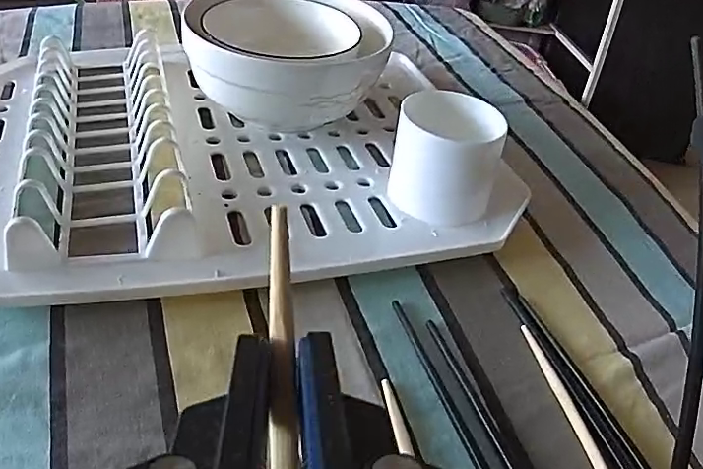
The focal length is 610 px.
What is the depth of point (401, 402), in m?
0.269
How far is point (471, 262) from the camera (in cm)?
35.2
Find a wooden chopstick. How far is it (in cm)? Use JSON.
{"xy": [280, 301], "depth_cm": 13.6}
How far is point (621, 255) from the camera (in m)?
0.372
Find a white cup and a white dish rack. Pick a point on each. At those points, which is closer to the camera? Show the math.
White cup: at (449, 142), depth ≈ 32.7 cm
White dish rack: at (83, 177), depth ≈ 37.3 cm
Comparison: 32.7 < 37.3
Closer to the camera: white cup
